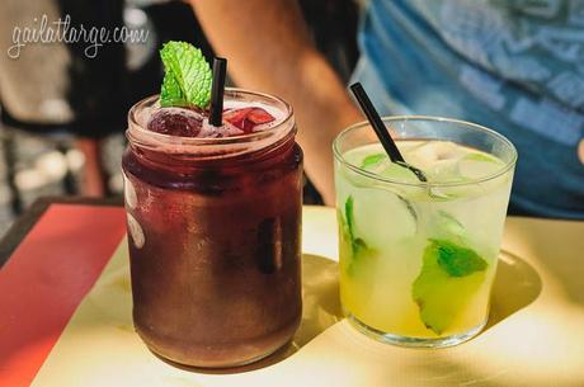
Query: From the image, estimate how long the hibiscus drink at (215, 229) really is.
Options: 12.5 centimetres | 25.9 centimetres
Result: 12.5 centimetres
Query: What is the true 3D distance from the black drinking straw at (382, 130) to the hibiscus drink at (215, 229)?
Options: 7.4 centimetres | 10.4 centimetres
Result: 10.4 centimetres
Query: the hibiscus drink at (215, 229), width
Options: 7.8 centimetres | 16.8 centimetres | 35.9 centimetres | 3.7 centimetres
Result: 7.8 centimetres
